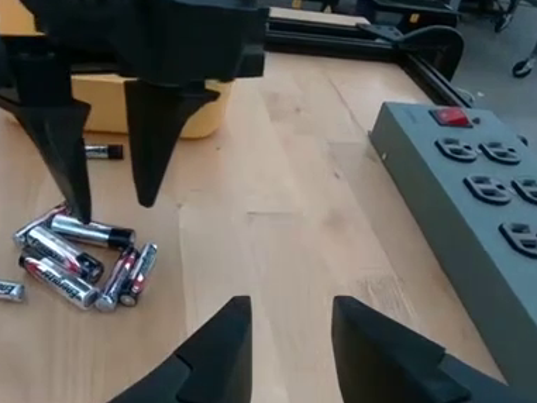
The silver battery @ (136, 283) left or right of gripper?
Left
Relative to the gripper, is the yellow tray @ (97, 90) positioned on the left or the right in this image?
Left
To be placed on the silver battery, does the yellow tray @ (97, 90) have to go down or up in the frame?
Down
